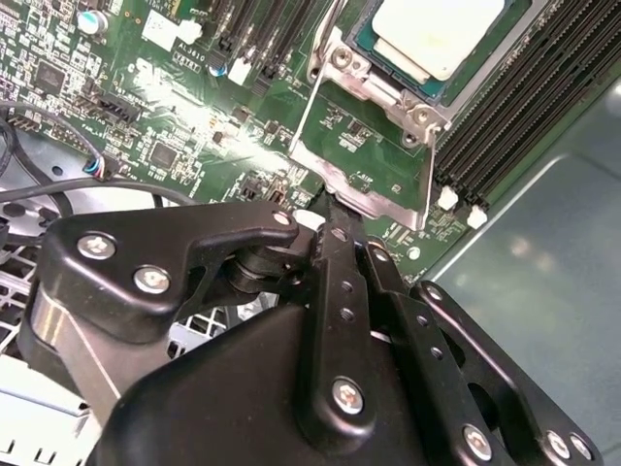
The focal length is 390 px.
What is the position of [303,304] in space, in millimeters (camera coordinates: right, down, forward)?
(-1, 18, 93)

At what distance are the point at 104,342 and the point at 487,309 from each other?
0.561 ft

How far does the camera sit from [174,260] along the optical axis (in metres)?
0.077

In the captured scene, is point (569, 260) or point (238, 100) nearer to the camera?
point (569, 260)

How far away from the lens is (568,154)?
18.4cm

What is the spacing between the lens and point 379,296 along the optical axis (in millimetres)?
106

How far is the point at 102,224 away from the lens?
0.075m

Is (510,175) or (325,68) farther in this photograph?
(510,175)

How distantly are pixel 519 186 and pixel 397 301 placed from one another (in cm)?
14.0

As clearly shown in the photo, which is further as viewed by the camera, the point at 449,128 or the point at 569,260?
the point at 449,128

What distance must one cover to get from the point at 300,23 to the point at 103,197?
0.477 feet

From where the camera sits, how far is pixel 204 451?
5.1 cm

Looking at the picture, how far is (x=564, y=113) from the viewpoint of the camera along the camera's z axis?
18.2 cm

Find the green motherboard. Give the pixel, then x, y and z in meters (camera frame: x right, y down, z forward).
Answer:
[175,127], at (-0.065, -0.050, 0.186)

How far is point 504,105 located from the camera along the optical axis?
0.181 m

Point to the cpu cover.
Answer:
[383,204]

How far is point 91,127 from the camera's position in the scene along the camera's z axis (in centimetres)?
18.6

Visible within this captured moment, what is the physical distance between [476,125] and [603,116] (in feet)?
0.183

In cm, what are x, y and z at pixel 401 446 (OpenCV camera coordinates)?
(1.6, 3.7, 6.6)
